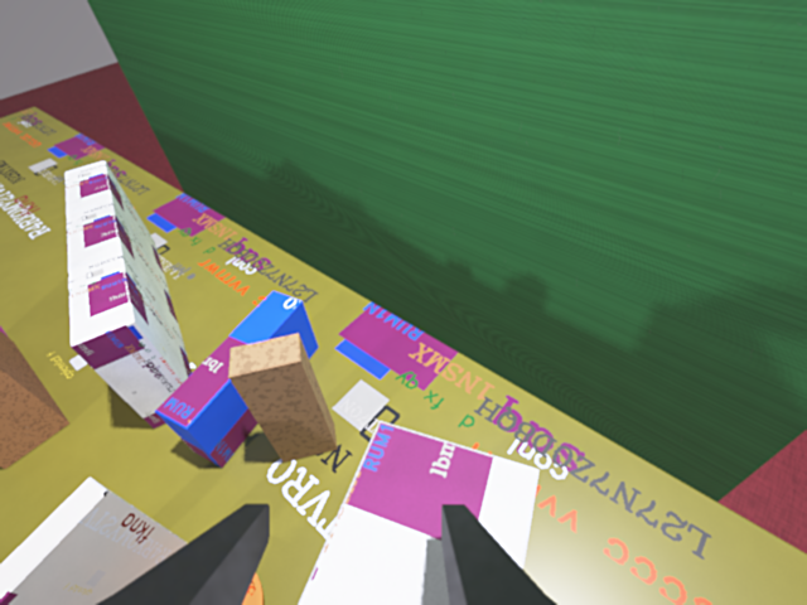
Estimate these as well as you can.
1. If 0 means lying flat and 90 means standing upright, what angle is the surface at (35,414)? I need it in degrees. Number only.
90
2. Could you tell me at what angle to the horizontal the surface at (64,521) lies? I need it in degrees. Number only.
1
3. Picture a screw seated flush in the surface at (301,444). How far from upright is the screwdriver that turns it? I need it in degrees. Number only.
90
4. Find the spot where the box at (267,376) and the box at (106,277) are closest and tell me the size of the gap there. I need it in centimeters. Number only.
7.4
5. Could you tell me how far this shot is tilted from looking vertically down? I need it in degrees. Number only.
44
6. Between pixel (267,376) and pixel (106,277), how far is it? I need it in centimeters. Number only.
15.3
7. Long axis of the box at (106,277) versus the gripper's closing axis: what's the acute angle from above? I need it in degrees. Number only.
60
